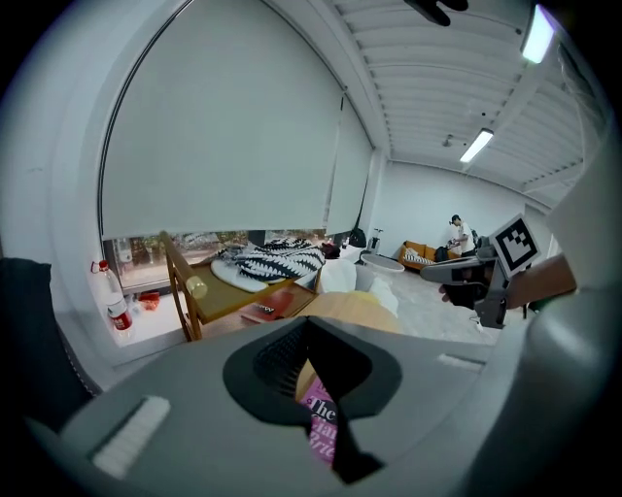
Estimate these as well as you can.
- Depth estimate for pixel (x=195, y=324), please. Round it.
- 0.3 m.
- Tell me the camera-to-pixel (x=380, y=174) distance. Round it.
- 2.9 m.
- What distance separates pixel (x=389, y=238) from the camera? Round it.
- 3.6 m.
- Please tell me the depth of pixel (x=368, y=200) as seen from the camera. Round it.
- 2.9 m.
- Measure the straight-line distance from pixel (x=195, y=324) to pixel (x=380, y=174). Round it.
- 3.7 m.
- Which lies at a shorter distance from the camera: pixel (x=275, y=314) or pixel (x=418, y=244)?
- Pixel (x=275, y=314).
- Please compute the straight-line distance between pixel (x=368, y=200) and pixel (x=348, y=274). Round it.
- 2.1 m.
